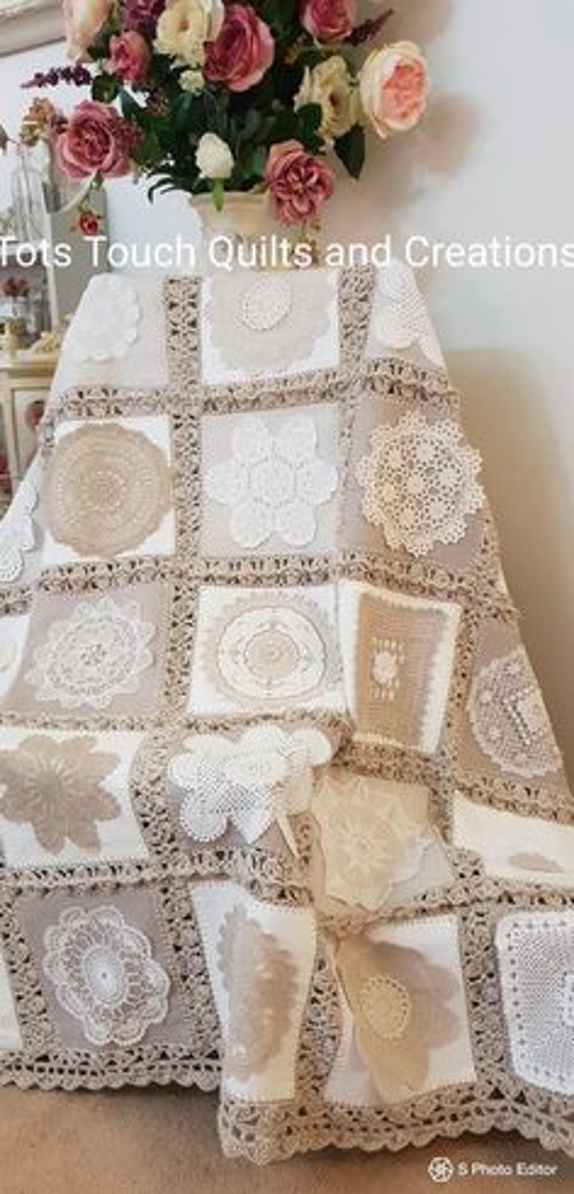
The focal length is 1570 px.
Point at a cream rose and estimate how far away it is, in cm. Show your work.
Position in the image: (395, 88)
Opposite edges: (387, 134), (400, 42)
Size in the image = sqrt((400 - 387)^2 + (134 - 42)^2) = 93 px
Real size: about 14.3 cm
Distance from the camera = focal length * real size / size in the image = 1570 * 14.3 / 93 = 241.4 cm
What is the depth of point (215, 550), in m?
2.313
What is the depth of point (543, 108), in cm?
241.2
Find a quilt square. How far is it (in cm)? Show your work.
Position in the image: (256, 986)
Opposite edges: (242, 888), (271, 1100)
Size in the image = sqrt((271 - 242)^2 + (1100 - 888)^2) = 214 px
Real size: about 25.6 cm
Distance from the camera = focal length * real size / size in the image = 1570 * 25.6 / 214 = 187.8 cm
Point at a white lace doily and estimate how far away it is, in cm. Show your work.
Position in the image: (419, 482)
Opposite edges: (412, 412), (426, 553)
Size in the image = sqrt((426 - 412)^2 + (553 - 412)^2) = 142 px
Real size: about 20.3 cm
Distance from the camera = focal length * real size / size in the image = 1570 * 20.3 / 142 = 224.4 cm
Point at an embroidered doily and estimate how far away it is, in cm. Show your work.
Position in the image: (254, 993)
Opposite edges: (239, 905), (256, 1071)
Size in the image = sqrt((256 - 239)^2 + (1071 - 905)^2) = 167 px
Real size: about 19.9 cm
Distance from the camera = focal length * real size / size in the image = 1570 * 19.9 / 167 = 187.1 cm
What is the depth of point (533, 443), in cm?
255.9
